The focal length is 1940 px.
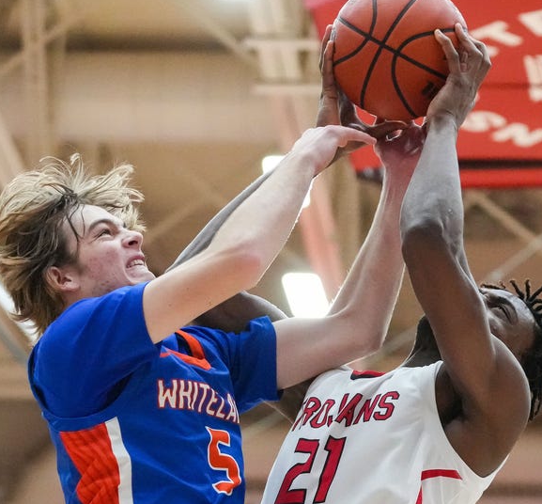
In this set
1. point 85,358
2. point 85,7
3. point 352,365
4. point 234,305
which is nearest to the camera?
point 85,358

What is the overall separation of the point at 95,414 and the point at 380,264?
50.5 inches

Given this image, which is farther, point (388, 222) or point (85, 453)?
point (388, 222)

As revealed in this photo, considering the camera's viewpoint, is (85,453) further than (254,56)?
No

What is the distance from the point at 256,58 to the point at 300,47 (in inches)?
64.0

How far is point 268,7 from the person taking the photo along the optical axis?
14340mm

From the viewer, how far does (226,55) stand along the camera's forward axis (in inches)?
670

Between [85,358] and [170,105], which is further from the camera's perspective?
[170,105]

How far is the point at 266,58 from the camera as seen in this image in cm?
1527

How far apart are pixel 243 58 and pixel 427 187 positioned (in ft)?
37.4

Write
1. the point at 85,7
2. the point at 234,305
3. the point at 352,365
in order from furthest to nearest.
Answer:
1. the point at 352,365
2. the point at 85,7
3. the point at 234,305

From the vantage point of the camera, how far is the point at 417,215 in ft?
16.0

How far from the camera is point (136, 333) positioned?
472 centimetres

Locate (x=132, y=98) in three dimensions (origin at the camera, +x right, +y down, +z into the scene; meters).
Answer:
(-1.17, -1.31, 16.49)

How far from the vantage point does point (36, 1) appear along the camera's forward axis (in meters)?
15.5

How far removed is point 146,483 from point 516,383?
3.22 feet

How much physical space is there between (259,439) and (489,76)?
44.3 feet

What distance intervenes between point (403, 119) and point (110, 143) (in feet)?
42.4

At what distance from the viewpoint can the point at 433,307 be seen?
15.9 feet

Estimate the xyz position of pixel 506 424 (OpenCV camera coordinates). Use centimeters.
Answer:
(61, 44, 499)

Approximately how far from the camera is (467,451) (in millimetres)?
5061

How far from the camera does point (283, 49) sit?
47.7ft

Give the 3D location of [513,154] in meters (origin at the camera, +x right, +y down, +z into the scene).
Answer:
(1.39, -0.56, 11.08)
